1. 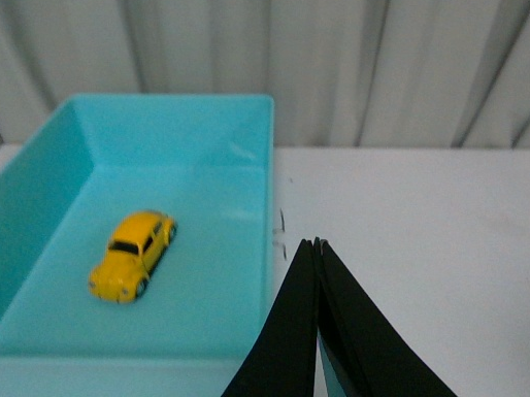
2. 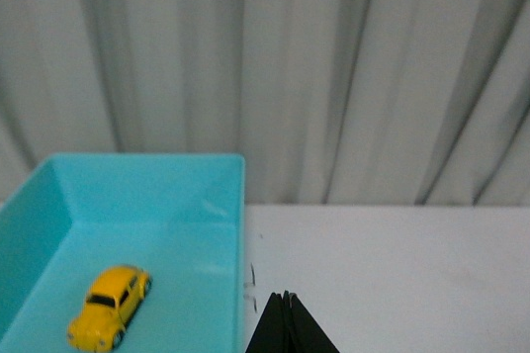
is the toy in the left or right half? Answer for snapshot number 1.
left
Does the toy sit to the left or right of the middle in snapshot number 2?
left
